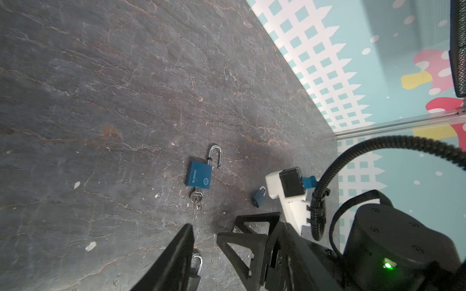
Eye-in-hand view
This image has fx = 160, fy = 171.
To line the gripper up with the black padlock at (x=197, y=263) in its own frame, it must move 17 cm down.
To reach the black padlock at (x=197, y=263), the hand has to go left.
Counting only the direction the gripper points, the black padlock at (x=197, y=263) is ahead of the jaw tips by 8 cm.
